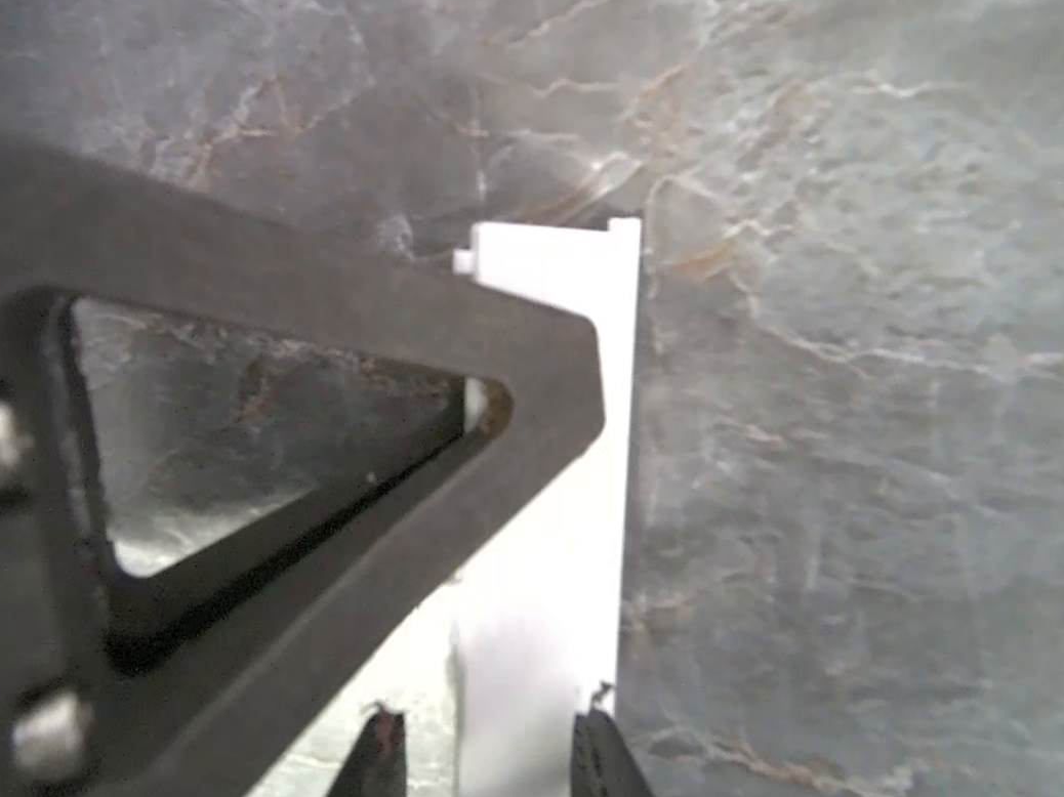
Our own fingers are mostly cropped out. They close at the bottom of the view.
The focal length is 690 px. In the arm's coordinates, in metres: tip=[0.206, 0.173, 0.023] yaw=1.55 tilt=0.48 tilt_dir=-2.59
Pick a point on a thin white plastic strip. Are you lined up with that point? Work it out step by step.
Thin white plastic strip: at (545, 619)
Where the gripper would land: (484, 758)
Gap right in the image ≈ 0.008 m
Gap up in the image ≈ 0.019 m
Image right, in the arm's axes = (cos(yaw), sin(yaw)) = (cos(1.55), sin(1.55)) = (0.021, 1.000)
Image up, in the arm's axes = (-sin(yaw), cos(yaw)) = (-1.000, 0.021)
Move = gap right * image right + gap up * image up = 0.008 * (0.021, 1.000) + 0.019 * (-1.000, 0.021) = (-0.019, 0.008) m
Target = tip + move = (0.206, 0.173) + (-0.019, 0.008) = (0.187, 0.181) m
Distance to move = sqrt((-0.019)^2 + 0.008^2) = 0.021 m
Lined up (within 0.02 m)? 0.021 >= 0.02, so no
